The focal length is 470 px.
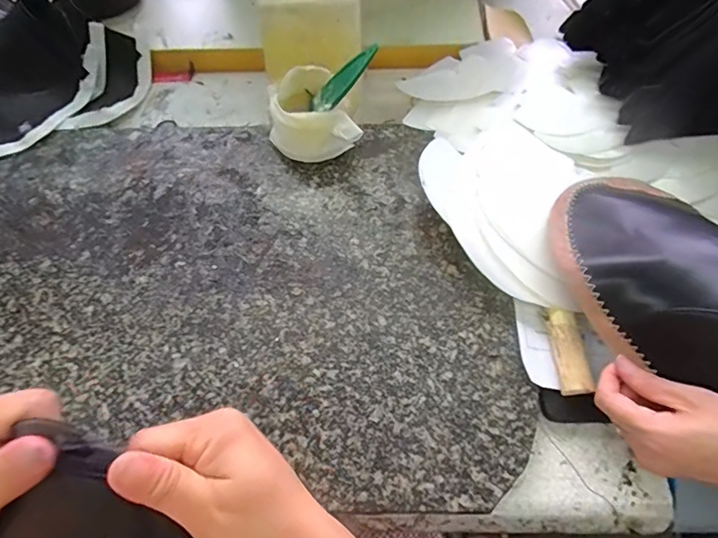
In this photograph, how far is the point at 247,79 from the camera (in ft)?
1.963

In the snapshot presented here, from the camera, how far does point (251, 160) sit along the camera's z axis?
0.497 metres

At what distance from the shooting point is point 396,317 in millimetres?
402

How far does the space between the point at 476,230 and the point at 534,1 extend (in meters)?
0.480

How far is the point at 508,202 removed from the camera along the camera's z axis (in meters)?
0.426

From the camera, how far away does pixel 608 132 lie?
47.8 cm

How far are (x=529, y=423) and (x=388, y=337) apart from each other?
5.01 inches

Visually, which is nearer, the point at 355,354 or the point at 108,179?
the point at 355,354

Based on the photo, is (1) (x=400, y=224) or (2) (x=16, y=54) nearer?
(1) (x=400, y=224)

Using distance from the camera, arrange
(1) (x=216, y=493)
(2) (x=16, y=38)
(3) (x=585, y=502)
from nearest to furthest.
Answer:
(1) (x=216, y=493), (3) (x=585, y=502), (2) (x=16, y=38)

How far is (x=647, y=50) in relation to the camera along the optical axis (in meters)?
0.480

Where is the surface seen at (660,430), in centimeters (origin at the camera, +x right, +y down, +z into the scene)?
(19.6, 10.5, 30.3)

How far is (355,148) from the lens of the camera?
1.645 feet

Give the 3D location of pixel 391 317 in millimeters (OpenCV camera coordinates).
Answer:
(28, 42, 403)

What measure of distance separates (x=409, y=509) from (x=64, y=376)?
298mm

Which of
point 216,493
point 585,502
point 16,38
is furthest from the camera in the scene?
point 16,38

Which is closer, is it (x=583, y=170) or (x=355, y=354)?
(x=355, y=354)

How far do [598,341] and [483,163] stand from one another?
7.45 inches

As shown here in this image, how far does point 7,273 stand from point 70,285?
2.54 inches

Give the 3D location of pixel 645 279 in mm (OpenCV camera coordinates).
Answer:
(207, 8, 336)

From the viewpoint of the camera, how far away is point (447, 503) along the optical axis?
33.0 centimetres

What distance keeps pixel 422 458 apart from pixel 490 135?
0.316 m

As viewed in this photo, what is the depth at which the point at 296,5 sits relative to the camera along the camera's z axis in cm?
45.0
